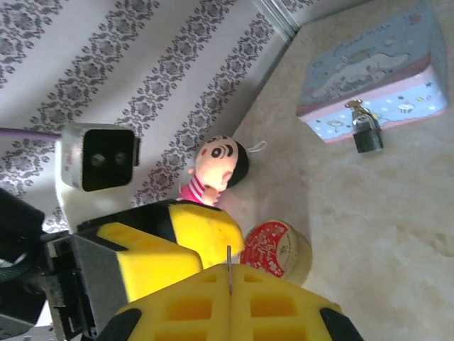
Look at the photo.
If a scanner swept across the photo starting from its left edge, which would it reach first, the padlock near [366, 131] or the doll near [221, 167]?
the doll

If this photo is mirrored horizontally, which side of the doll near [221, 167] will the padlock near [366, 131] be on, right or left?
left

